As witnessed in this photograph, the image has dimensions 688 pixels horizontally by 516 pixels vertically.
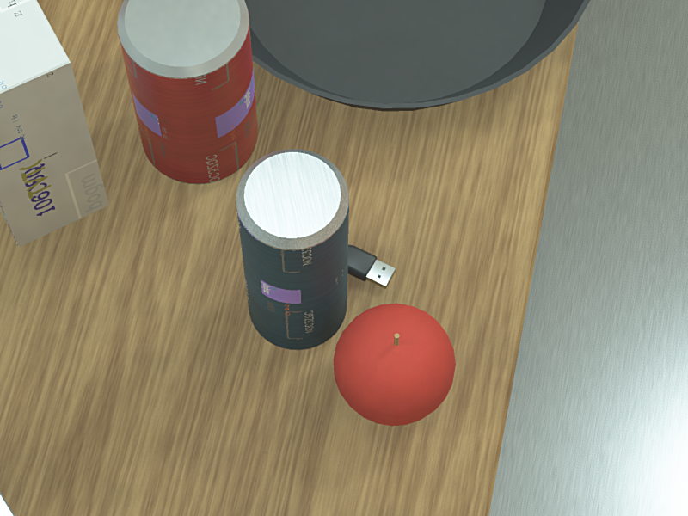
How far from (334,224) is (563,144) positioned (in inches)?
49.77

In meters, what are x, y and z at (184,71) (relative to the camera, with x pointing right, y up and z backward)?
(-0.079, 0.092, -0.821)

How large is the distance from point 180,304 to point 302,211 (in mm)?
151

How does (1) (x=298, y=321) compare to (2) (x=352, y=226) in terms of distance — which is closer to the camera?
(1) (x=298, y=321)

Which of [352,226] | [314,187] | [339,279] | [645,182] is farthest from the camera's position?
[645,182]

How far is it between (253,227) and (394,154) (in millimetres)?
186

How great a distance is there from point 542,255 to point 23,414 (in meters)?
1.143

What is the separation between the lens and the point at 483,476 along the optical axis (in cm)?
86.0

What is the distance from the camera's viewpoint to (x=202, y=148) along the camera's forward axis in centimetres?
88.8

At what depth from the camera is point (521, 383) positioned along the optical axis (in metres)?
1.873

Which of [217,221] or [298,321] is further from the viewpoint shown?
[217,221]

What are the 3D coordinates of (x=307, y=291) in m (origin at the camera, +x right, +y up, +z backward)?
(-0.018, -0.016, -0.815)

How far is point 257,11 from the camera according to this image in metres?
0.974

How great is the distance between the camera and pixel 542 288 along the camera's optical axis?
192.3 cm

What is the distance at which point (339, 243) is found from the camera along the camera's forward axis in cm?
79.1

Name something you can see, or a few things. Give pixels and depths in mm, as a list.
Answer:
- USB stick (368, 267): 900 mm

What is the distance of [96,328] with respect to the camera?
35.16 inches

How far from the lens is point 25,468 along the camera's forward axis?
2.821 ft
